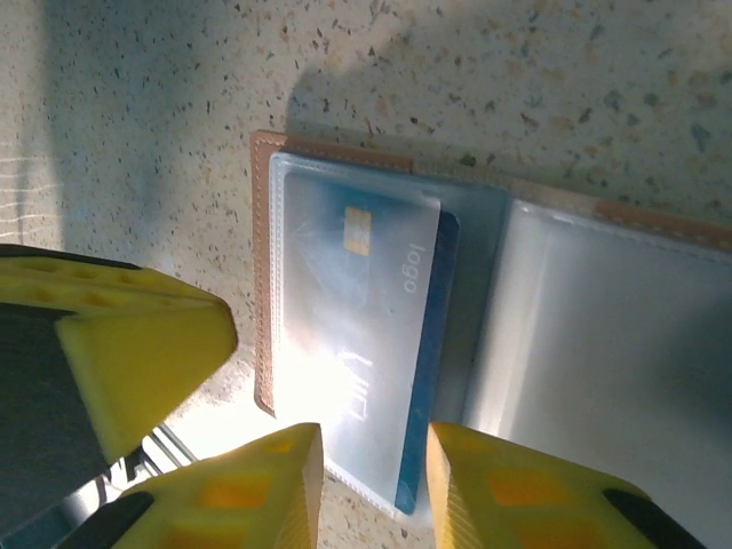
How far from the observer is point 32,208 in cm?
34.0

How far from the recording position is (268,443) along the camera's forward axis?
8.0 cm

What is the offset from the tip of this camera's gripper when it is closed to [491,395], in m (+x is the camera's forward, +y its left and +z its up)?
(0.005, -0.026, 0.009)

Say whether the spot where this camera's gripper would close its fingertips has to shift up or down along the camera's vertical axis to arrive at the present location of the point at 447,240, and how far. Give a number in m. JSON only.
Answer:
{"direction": "up", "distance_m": 0.042}

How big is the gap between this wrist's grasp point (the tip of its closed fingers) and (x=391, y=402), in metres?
0.021

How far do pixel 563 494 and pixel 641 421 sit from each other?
2.7 cm

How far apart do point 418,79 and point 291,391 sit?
0.327 feet

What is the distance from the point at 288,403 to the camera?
0.148 meters

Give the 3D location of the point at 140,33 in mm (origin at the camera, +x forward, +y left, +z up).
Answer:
(176, 90, 97)

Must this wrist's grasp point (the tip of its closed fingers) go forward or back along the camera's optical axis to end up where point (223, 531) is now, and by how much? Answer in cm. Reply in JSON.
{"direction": "back", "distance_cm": 3.6}

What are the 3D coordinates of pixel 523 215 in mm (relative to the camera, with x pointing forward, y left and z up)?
(84, -29, 12)

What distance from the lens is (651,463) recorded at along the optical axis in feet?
0.264

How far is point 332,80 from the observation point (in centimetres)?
11.9

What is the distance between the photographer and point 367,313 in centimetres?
11.1

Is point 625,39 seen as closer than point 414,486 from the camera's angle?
Yes

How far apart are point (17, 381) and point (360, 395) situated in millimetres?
76

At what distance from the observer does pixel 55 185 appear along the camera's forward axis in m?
0.289

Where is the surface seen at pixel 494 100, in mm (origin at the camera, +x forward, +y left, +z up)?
(92, -26, 37)

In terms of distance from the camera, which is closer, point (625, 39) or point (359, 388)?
point (625, 39)

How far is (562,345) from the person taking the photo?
0.272 feet

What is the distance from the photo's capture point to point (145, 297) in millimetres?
110

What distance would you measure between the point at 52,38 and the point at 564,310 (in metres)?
0.285

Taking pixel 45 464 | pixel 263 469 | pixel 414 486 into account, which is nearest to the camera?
pixel 263 469

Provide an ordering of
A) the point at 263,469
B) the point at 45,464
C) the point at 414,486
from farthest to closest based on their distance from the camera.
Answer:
the point at 414,486, the point at 45,464, the point at 263,469

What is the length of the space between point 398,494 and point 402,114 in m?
0.099

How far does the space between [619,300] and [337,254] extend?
0.208 feet

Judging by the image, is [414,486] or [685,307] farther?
[414,486]
